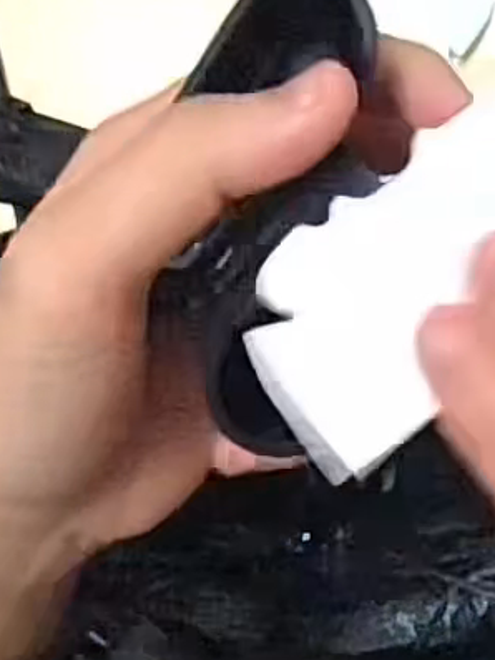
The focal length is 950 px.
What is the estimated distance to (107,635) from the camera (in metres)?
0.254

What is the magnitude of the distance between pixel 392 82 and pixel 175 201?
47mm

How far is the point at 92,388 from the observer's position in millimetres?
153

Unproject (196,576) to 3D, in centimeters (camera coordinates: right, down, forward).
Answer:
(-1.4, 6.7, 26.4)

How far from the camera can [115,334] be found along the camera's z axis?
0.150 m

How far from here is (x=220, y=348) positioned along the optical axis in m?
0.150

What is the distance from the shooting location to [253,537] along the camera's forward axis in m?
0.269

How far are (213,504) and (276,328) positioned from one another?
0.130m

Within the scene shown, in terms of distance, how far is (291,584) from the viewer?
26.7cm

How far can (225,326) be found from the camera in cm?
15.0

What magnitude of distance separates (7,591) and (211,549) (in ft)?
0.255

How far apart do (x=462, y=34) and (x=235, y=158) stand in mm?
242

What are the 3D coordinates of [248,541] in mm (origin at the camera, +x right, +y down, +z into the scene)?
(1, 59, 269)

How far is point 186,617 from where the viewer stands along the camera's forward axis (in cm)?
26.1

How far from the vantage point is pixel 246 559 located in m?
0.267

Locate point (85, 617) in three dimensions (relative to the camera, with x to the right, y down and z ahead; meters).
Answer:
(-0.042, 0.074, 0.253)
